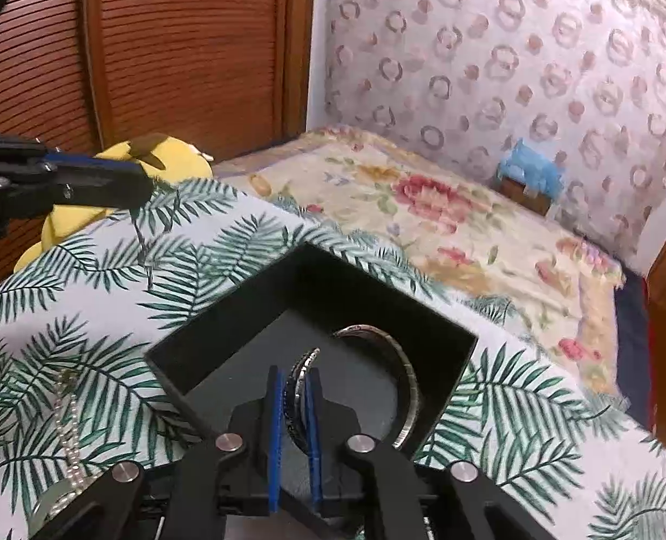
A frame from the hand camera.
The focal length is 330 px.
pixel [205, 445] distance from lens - 0.070 metres
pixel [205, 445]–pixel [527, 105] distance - 2.030 metres
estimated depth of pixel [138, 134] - 0.752 metres
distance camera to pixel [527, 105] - 1.451 metres
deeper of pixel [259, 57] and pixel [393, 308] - pixel [259, 57]
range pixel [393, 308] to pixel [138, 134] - 0.891 metres
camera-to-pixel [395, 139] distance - 2.001 metres
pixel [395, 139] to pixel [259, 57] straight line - 1.205 metres
